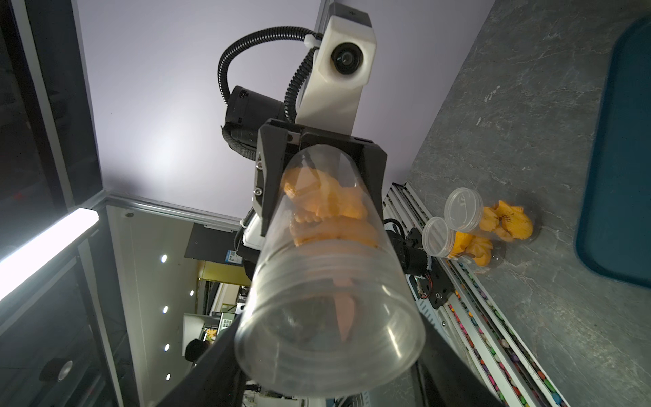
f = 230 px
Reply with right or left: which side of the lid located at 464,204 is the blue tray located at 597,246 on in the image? right
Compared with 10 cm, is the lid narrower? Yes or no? yes
